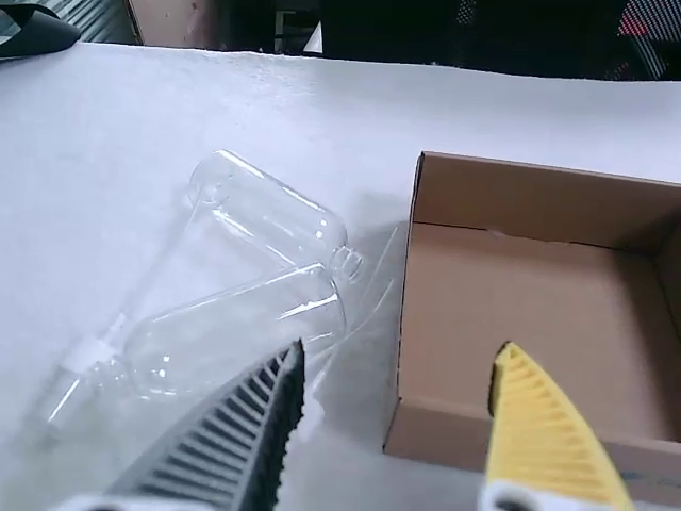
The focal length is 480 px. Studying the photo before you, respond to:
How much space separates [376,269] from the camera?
0.273m

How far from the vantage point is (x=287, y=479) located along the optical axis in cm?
19.8

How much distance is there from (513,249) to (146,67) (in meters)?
0.329

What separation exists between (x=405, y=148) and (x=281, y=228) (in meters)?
0.118

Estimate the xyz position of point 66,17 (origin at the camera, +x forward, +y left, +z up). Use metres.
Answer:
(0.800, 0.459, 0.399)

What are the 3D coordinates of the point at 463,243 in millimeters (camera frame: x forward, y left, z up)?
(284, -72, 8)

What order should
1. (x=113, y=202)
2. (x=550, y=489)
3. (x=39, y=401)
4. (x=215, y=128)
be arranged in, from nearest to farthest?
(x=550, y=489), (x=39, y=401), (x=113, y=202), (x=215, y=128)

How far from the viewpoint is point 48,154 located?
0.326m

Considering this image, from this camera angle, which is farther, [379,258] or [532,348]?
[379,258]

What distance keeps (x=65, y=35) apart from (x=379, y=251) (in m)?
0.343

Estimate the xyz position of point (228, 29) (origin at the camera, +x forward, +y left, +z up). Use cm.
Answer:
(120.6, 28.4, 56.9)

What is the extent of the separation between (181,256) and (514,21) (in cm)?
41.2

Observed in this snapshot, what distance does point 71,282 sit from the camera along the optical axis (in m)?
0.258

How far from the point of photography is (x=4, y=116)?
1.155 feet

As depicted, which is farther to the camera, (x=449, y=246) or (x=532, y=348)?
(x=449, y=246)

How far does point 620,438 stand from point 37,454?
0.735 feet

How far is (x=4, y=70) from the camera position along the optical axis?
39.2 cm

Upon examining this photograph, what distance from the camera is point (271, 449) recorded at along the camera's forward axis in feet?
0.302

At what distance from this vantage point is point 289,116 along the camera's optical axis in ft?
1.206

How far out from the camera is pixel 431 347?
23.9 cm

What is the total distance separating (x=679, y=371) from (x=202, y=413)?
0.240 m

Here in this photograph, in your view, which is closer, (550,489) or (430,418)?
(550,489)

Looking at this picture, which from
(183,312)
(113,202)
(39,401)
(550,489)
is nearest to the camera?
(550,489)
